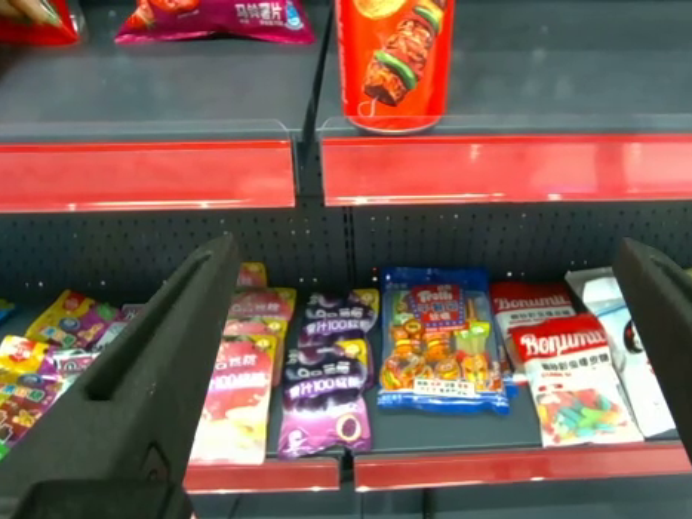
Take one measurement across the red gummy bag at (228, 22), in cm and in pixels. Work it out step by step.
Actual size ≈ 15.3 cm
Endpoints: (126, 22), (307, 22)
Size in pixels = 307 − 126 = 181 px
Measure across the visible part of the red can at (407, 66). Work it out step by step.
Actual size ≈ 6.1 cm
Endpoints: (341, 66), (448, 66)
Size in pixels = 448 − 341 = 107 px
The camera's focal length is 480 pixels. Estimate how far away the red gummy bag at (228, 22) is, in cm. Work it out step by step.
Distance from the camera = focal length × actual size ÷ size in pixels = 480 × 15.3 ÷ 181 = 40.6 cm
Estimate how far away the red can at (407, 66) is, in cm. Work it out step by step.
Distance from the camera = focal length × actual size ÷ size in pixels = 480 × 6.1 ÷ 107 = 27.4 cm
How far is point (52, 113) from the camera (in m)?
0.30
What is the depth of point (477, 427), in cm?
59.2
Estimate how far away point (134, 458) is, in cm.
7.3
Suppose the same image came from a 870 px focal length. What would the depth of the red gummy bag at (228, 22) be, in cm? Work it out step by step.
Distance from the camera = focal length × actual size ÷ size in pixels = 870 × 15.3 ÷ 181 = 73.5 cm
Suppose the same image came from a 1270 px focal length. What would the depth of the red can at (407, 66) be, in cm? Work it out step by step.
Distance from the camera = focal length × actual size ÷ size in pixels = 1270 × 6.1 ÷ 107 = 72.4 cm
